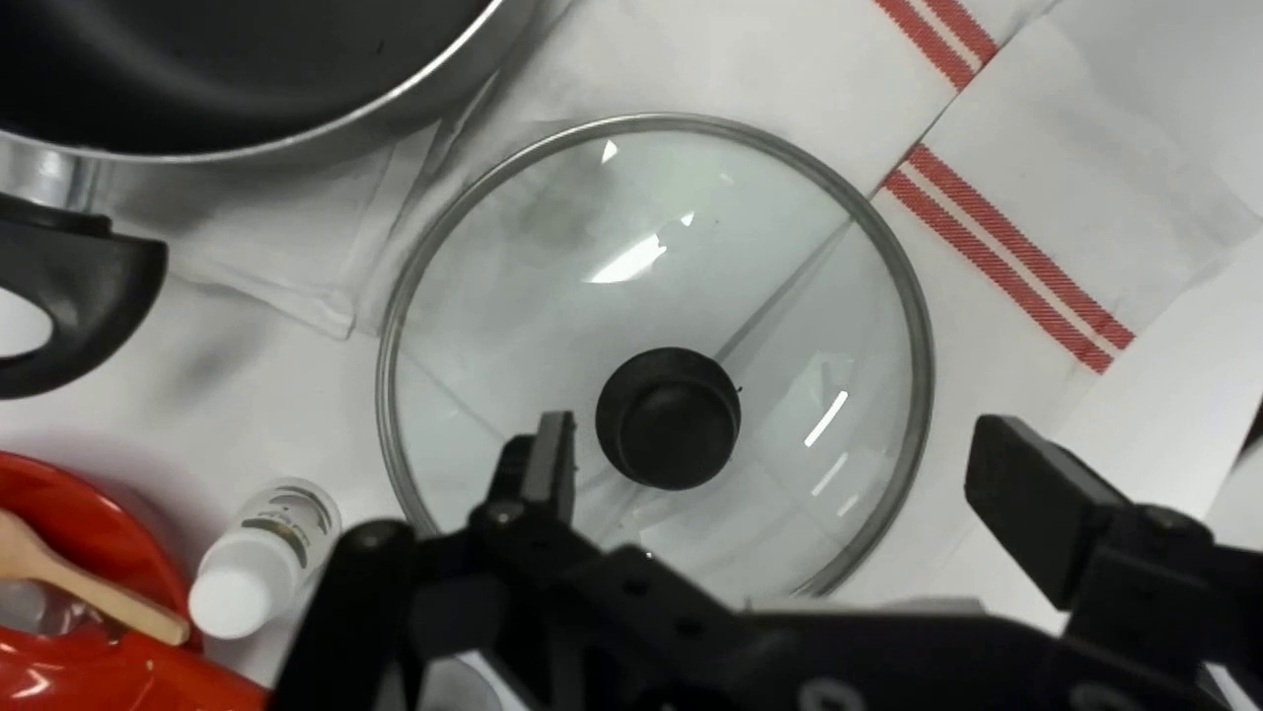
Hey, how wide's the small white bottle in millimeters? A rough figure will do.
Roughly 36 mm

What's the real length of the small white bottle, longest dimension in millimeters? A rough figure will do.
Roughly 76 mm

